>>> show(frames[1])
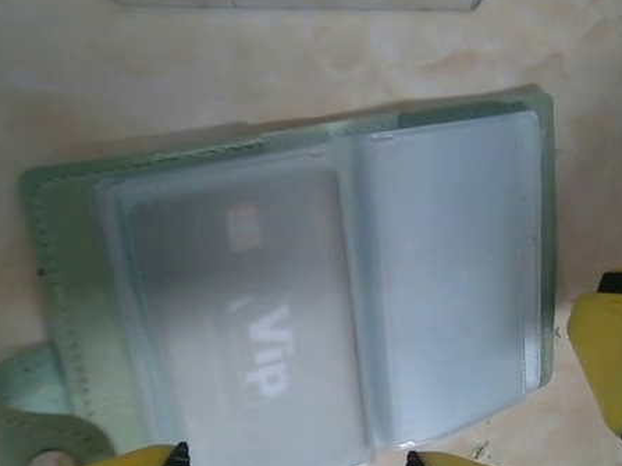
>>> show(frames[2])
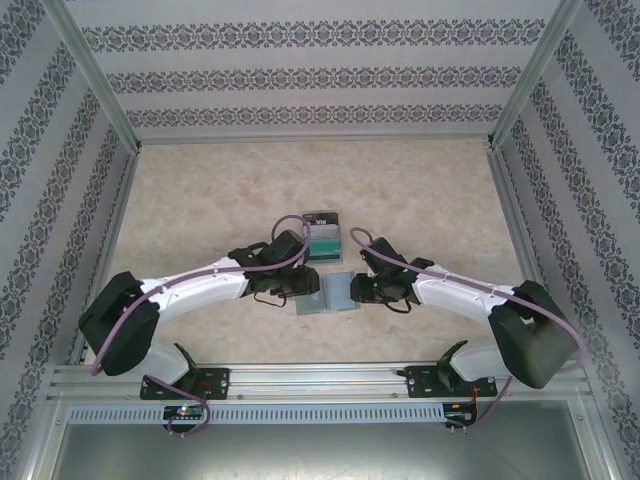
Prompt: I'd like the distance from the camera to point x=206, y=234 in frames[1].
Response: 133 mm from the camera.

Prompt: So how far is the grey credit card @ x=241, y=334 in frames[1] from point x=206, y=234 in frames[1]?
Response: Straight line: 28 mm.

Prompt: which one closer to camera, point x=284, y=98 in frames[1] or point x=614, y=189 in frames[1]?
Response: Closer: point x=284, y=98 in frames[1]

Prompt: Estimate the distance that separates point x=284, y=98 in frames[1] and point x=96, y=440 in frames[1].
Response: It's about 93 mm.

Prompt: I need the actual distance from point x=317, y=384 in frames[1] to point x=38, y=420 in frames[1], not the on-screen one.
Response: My estimate is 75 mm.

